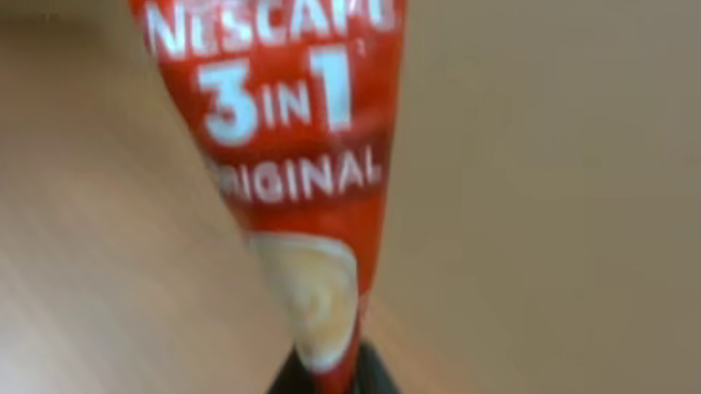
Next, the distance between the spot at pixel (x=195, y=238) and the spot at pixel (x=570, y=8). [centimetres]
35.1
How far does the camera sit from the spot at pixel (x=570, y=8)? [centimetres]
42.3
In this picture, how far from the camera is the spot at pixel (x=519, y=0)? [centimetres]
44.4
